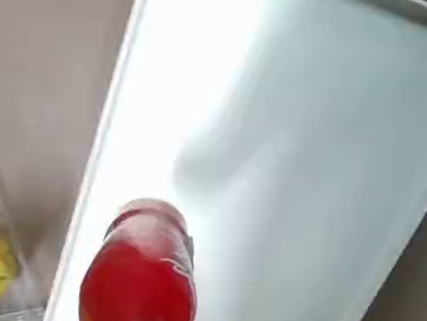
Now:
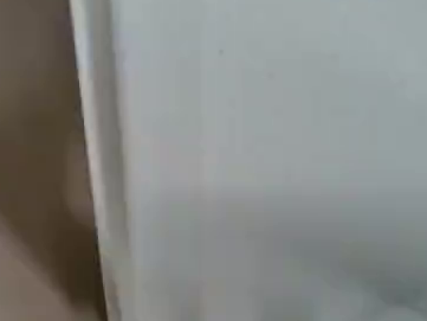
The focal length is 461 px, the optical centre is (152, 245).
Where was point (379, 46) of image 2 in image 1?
[256, 109]
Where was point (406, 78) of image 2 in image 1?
[263, 122]
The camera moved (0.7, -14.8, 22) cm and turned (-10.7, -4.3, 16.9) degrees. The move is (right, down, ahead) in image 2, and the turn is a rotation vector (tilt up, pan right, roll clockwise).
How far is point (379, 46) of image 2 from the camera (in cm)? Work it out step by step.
Match in image 1: (256, 109)
Lens distortion: small
Without the rotation = (256, 109) rotated by (10.7, 4.3, -16.9) degrees = (241, -27)
Disparity in x = 241 - 379 = -138 px
Pixels from centre = 241 - 152 = 89 px
Depth = (focal length * move right - pixels from centre * move ahead) / disparity = (461 * 0.7 - 89 * 22) / (-138) = (322.7 - 1958) / (-138) = -1635.3 / (-138) = 11.8 cm
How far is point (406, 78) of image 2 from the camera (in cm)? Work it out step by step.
Match in image 1: (263, 122)
Lens distortion: small
Without the rotation = (263, 122) rotated by (10.7, 4.3, -16.9) degrees = (252, -15)
Disparity in x = 252 - 406 = -154 px
Pixels from centre = 252 - 152 = 100 px
Depth = (focal length * move right - pixels from centre * move ahead) / disparity = (461 * 0.7 - 100 * 22) / (-154) = (322.7 - 2200) / (-154) = -1877.3 / (-154) = 12.2 cm
